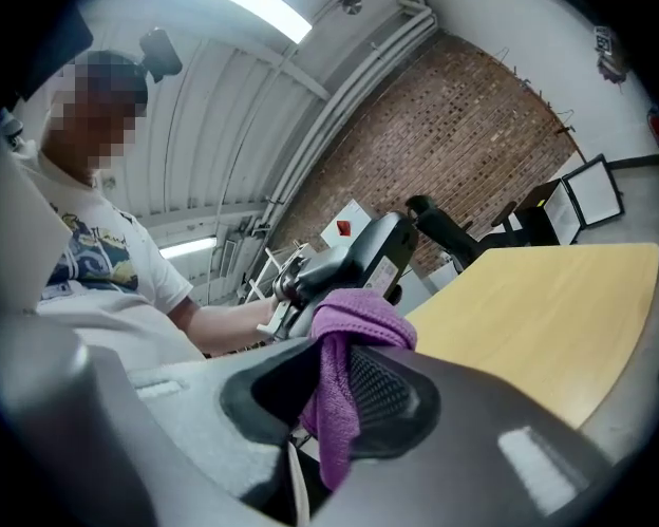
| sensor-to-surface at 193,280 distance (m) | 2.71 |
| sensor-to-surface at 185,259 distance (m) | 2.16 |
| camera range to the surface at 260,276 (m) | 2.41 |
